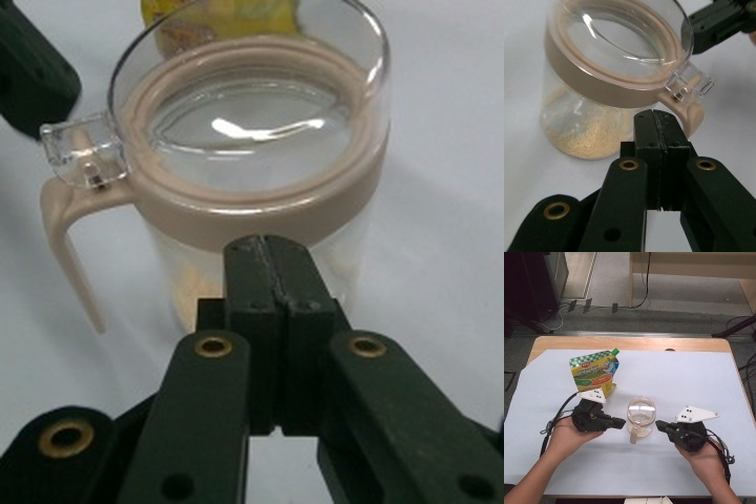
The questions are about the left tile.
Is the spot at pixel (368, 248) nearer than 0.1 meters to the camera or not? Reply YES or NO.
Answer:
NO
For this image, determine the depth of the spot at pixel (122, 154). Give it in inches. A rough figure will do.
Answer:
5 inches.
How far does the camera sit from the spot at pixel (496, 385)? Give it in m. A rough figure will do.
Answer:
I'd say 0.17 meters.
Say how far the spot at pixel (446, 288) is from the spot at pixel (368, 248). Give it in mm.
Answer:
I'd say 37 millimeters.
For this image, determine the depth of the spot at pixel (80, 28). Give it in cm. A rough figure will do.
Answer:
37 centimeters, roughly.
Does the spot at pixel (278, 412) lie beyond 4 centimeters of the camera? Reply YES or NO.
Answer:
YES
